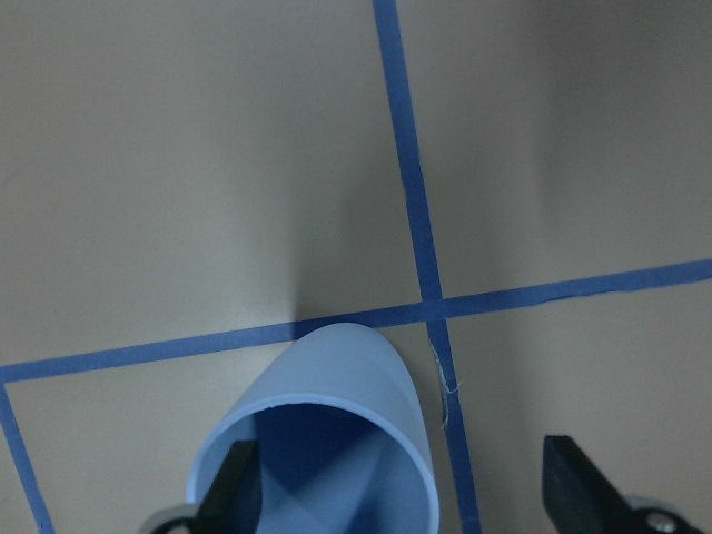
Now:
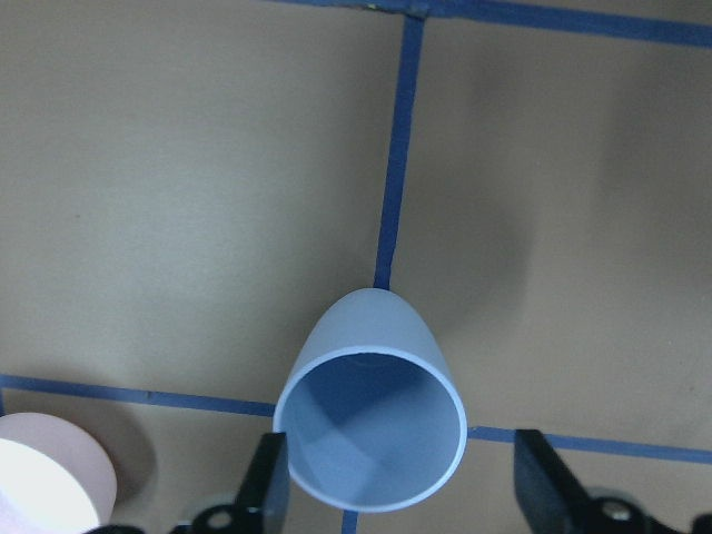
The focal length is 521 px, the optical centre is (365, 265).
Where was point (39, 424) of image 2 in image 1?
out of view
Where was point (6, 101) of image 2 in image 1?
[521, 371]
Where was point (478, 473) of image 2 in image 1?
out of view
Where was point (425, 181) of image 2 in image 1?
out of view
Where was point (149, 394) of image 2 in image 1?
out of view
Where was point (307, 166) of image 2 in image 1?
out of view
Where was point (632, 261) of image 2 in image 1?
out of view
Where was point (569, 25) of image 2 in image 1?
out of view
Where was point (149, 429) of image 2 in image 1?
out of view
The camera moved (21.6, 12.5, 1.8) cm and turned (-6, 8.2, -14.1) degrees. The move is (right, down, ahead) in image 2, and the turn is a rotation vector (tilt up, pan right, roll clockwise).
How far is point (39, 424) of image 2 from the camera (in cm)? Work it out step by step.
Same point in image 1: out of view, so can't triangulate
Depth by eye ≈ 31.7 cm
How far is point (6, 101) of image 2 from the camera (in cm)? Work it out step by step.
Same point in image 1: (521, 371)
Lens distortion: small
With the camera's turn undone = (521, 371) rotated by (6, -8.2, 14.1) degrees = (419, 338)
Shift in x = 419 − 6 = 413 px
Pixels from centre = 419 − 365 = 54 px
Depth = (focal length × move right − pixels from centre × move ahead) / shift = (521 × 21.6 − 54 × 1.8) / 413 = (11253.6 − 97.2) / 413 = 11156.4 / 413 = 27.0 cm
